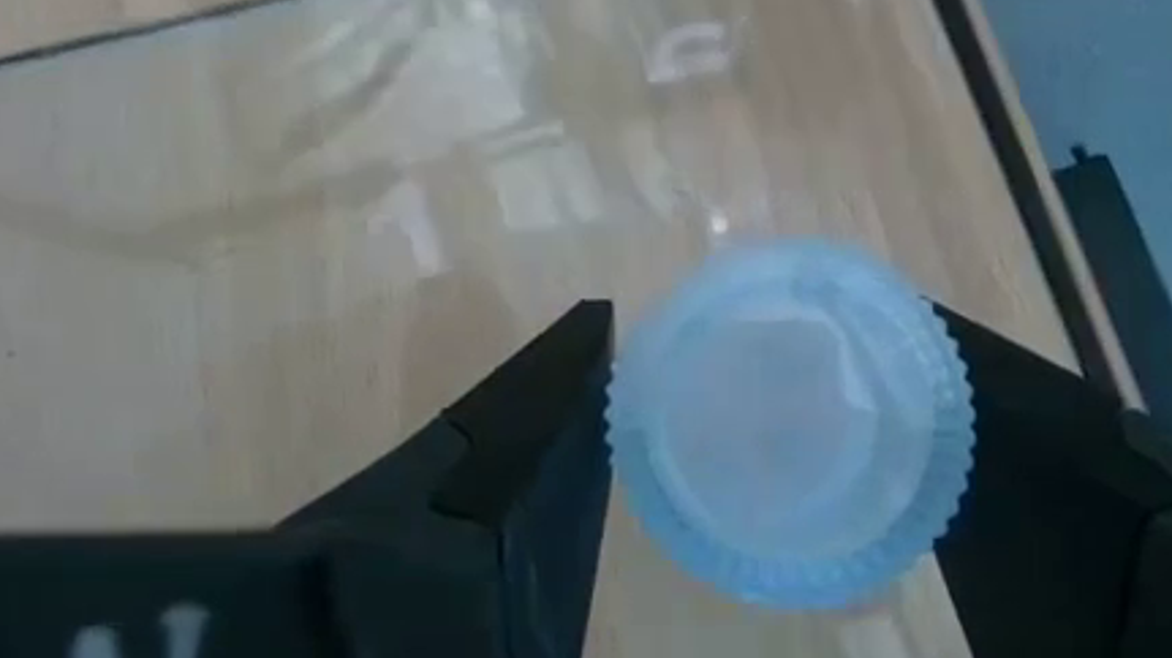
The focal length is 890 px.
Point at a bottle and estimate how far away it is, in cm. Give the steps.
Position in the image: (792, 422)
Opposite edges: (666, 550), (925, 302)
Apparent size = √((925 - 666)² + (550 - 302)²) = 359 px
Real size ≈ 3.3 cm
Depth = focal length × real size / apparent size = 890 × 3.3 / 359 = 8.2 cm
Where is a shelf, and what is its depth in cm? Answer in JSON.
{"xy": [210, 229], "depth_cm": 14.4}
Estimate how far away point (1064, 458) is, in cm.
7.0
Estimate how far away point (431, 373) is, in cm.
14.4
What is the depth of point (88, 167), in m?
0.143
